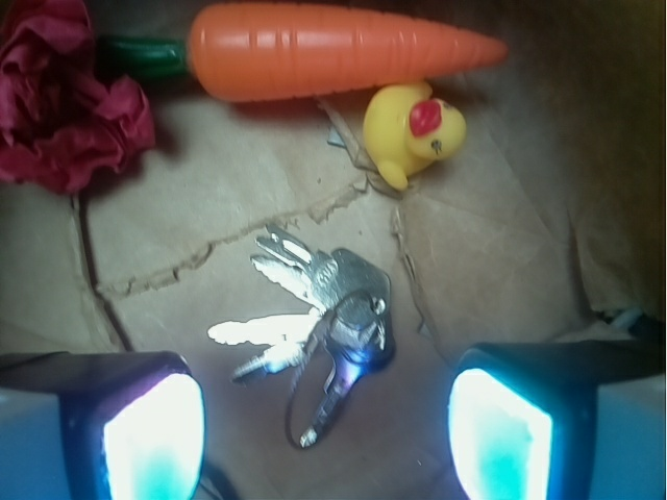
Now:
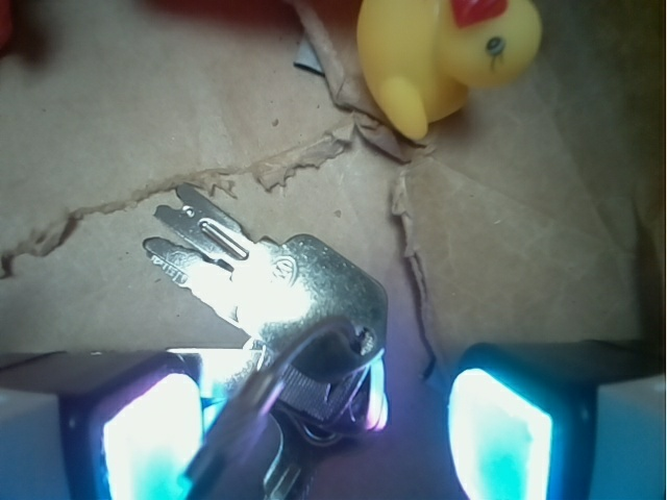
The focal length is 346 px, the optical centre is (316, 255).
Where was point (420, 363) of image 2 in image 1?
[415, 320]
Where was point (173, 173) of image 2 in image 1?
[263, 217]
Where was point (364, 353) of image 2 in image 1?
[379, 313]
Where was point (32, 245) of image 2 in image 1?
[190, 262]
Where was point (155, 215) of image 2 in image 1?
[255, 241]
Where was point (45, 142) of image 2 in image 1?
[188, 204]
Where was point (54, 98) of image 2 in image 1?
[189, 177]
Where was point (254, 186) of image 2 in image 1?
[309, 221]
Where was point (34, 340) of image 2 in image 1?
[195, 315]
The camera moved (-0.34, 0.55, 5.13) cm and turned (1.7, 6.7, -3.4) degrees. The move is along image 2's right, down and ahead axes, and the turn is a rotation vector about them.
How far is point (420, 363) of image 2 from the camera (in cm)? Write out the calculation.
Same point in image 1: (415, 320)
Lens distortion: small
Corrected for the turn = (415, 320) rotated by (-1.7, -6.7, 3.4) degrees = (369, 333)
Disparity in x = 369 − 420 = -51 px
Pixels from centre = 369 − 316 = 53 px
Depth = (focal length × move right − pixels from centre × move ahead) / disparity = (346 × (-0.34) − 53 × 5.13) / (-51) = (-117.64 − 271.89) / (-51) = -389.53 / (-51) = 7.6 cm
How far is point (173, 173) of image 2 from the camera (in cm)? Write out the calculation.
Same point in image 1: (263, 217)
Lens distortion: small
Corrected for the turn = (263, 217) rotated by (-1.7, -6.7, 3.4) degrees = (223, 222)
Disparity in x = 223 − 173 = 50 px
Pixels from centre = 223 − 316 = -93 px
Depth = (focal length × move right − pixels from centre × move ahead) / disparity = (346 × (-0.34) − (-93) × 5.13) / 50 = (-117.64 − (-477.09)) / 50 = 359.45 / 50 = 7.2 cm
